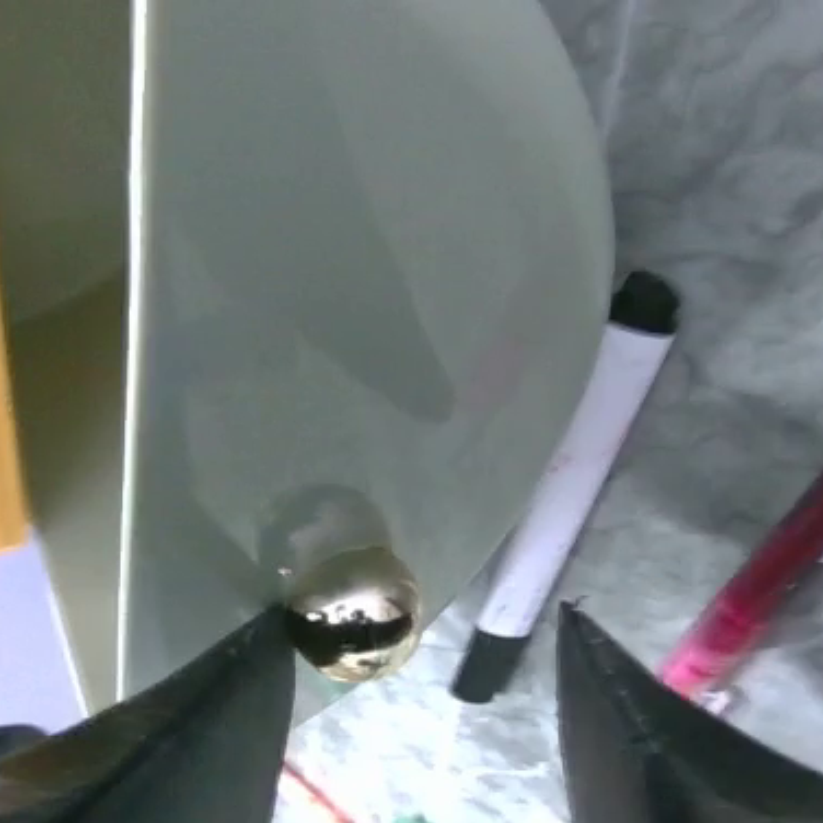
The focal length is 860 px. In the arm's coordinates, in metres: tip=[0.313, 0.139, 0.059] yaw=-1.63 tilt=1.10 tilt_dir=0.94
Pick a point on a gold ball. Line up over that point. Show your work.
Gold ball: at (355, 607)
Going straight down, the gripper lands at: (421, 628)
Gap right in the image ≈ 0.004 m
Gap up in the image ≈ 0.009 m
Image right, in the arm's axes = (cos(yaw), sin(yaw)) = (cos(-1.63), sin(-1.63)) = (-0.059, -0.998)
Image up, in the arm's axes = (-sin(yaw), cos(yaw)) = (0.998, -0.059)
Move = gap right × image right + gap up × image up = 0.004 × (-0.059, -0.998) + 0.009 × (0.998, -0.059) = (0.009, -0.005) m
Target = tip + move = (0.313, 0.139) + (0.009, -0.005) = (0.322, 0.134) m
Length of the move = √(0.009² + (-0.005)²) = 0.010 m
Already lined up (within 0.02 m)? 0.010 < 0.02, so yes
